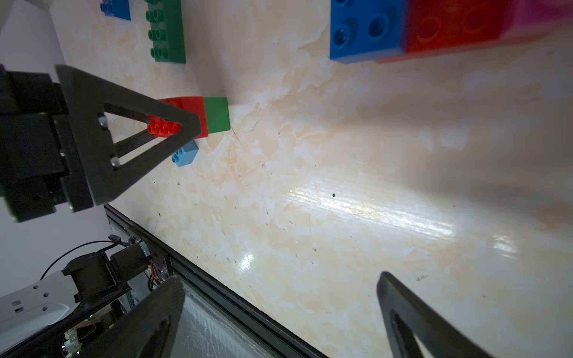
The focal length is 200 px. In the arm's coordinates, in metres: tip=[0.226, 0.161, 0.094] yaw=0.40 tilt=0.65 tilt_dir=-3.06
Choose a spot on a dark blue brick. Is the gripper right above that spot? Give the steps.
Dark blue brick: at (366, 31)
Spot straight below the gripper: (345, 214)
Gap right in the image: about 0.016 m
Gap up in the image: about 0.107 m
Image right, in the arm's axes = (cos(yaw), sin(yaw)) = (cos(0.40), sin(0.40)) = (0.921, 0.389)
Image up, in the arm's axes = (-sin(yaw), cos(yaw)) = (-0.389, 0.921)
Move = gap right * image right + gap up * image up = 0.016 * (0.921, 0.389) + 0.107 * (-0.389, 0.921) = (-0.027, 0.105) m
New position = tip + move = (0.226, 0.161) + (-0.027, 0.105) = (0.199, 0.266) m
Length of the move = sqrt((-0.027)^2 + 0.105^2) = 0.108 m
Lined up (within 0.02 m)? 0.108 >= 0.02, so no
